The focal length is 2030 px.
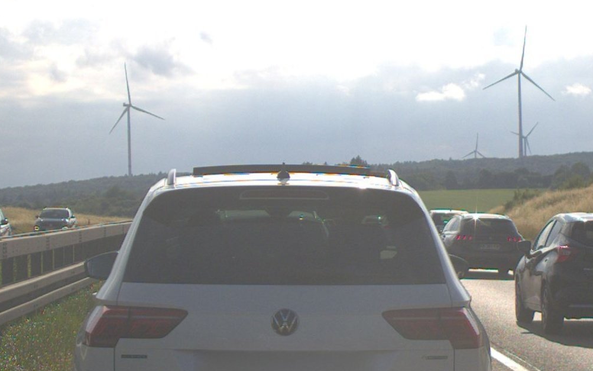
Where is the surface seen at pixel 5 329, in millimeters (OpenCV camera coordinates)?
(-2459, 1204, 17081)

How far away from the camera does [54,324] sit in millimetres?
18884

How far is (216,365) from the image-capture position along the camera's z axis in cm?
794

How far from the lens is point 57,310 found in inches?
829

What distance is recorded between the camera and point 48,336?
17.6 m

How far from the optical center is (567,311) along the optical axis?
23656 millimetres

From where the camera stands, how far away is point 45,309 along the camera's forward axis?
64.4 feet

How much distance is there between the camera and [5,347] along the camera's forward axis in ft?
53.2

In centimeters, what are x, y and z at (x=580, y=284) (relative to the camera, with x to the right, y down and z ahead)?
(328, 114, 2337)

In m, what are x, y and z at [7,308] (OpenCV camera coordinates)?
(-2.48, 1.05, 17.35)

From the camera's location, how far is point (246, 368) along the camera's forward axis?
7.94 meters

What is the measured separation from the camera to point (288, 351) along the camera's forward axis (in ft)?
27.0
